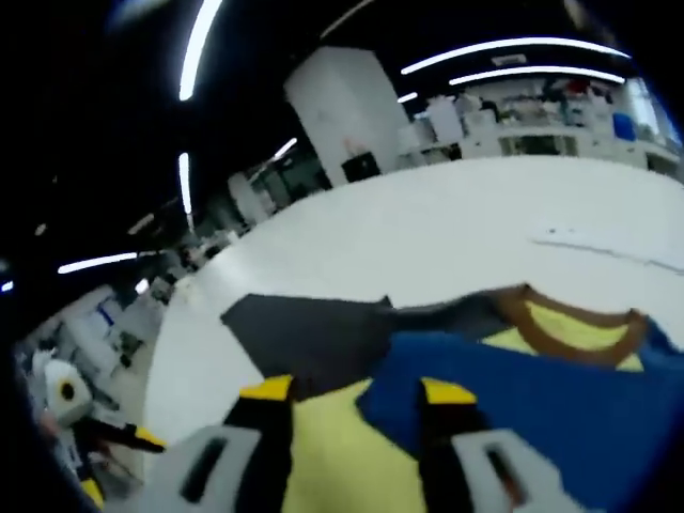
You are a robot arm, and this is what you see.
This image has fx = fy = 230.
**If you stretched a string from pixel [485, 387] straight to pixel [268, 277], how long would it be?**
45.8 centimeters

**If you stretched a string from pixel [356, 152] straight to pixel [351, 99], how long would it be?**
66.5 centimeters

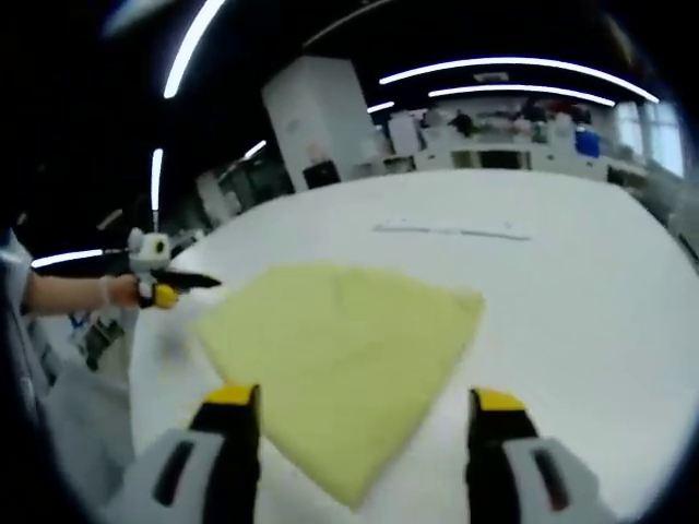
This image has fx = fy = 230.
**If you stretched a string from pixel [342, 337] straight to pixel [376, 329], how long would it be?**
3.4 centimeters

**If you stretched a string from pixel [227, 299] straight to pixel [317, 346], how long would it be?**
25.2 centimeters

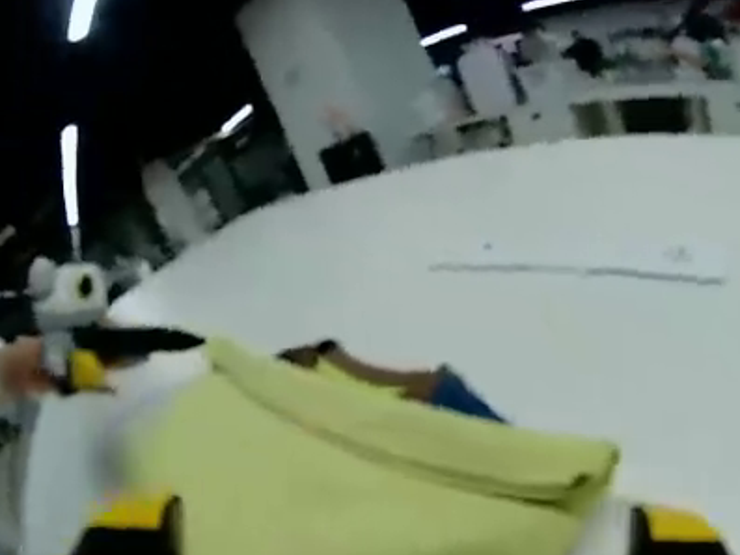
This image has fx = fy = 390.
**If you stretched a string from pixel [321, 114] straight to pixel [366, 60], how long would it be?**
53.5 centimeters

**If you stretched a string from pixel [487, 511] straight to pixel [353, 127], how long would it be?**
282.4 centimeters

